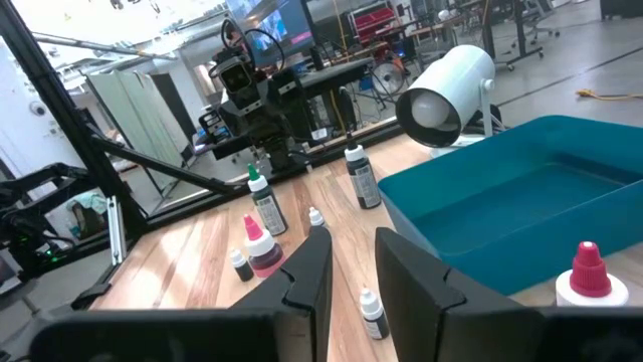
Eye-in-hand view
> what is distance of pixel column 593, row 58 to the camera
(Unit: m)
3.22 metres
> What's the spatial distance between pixel column 61, row 185 and the tiny bottle at column 372, row 314? (Unit: m)
0.74 metres
> How much further from the camera does pixel column 158, row 86 appear to be than pixel column 194, row 266? (Unit: m)
4.22 metres
> From the camera's viewpoint, is the tiny bottle at column 372, row 314 closer in than pixel column 61, row 185? Return a boolean.
true
> Give the depth of pixel column 103, row 183 relative to the camera. (Unit: m)
0.69 metres
> What is the distance between the camera and pixel column 127, row 123? (Unit: m)
4.19 metres
> Tell me if pixel column 614, row 16 is nearer to the camera than 9.3 metres. Return a boolean.
true
> distance from pixel column 158, row 86 to pixel column 593, row 58? (Unit: m)
5.33 metres
